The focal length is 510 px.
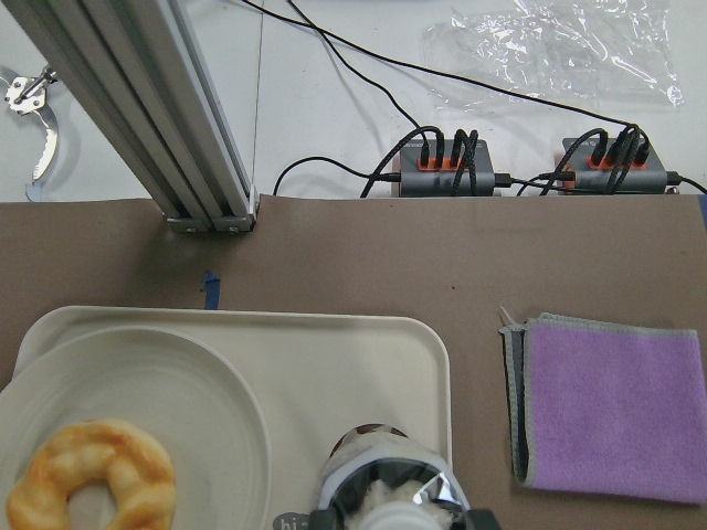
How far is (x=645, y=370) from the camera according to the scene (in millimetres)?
361

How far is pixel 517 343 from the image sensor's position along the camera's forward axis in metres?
0.376

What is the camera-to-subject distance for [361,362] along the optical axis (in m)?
0.372

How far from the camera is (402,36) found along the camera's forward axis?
2.000ft

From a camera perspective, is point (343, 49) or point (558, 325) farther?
point (343, 49)

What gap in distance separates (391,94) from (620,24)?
0.981 ft

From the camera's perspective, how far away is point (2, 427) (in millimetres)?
332

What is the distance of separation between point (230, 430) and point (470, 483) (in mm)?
167

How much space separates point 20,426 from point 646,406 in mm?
424

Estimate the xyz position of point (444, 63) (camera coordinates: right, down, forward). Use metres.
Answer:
(0.105, -0.234, 0.597)

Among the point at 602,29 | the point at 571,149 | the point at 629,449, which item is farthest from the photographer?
the point at 602,29

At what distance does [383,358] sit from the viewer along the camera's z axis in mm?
373

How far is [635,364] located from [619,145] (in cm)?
23.5

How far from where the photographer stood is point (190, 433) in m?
0.347

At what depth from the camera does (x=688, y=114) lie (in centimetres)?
57.4

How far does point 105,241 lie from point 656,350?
1.386 feet

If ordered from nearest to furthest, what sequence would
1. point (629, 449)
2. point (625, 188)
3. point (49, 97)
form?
point (629, 449)
point (625, 188)
point (49, 97)

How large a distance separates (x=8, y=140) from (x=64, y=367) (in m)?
0.343

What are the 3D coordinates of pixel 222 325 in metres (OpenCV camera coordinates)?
(-0.098, 0.046, 0.378)

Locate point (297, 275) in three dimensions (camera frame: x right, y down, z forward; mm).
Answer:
(-44, 9, 396)

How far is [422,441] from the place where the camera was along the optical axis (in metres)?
0.353

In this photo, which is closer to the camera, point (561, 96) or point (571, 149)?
point (571, 149)
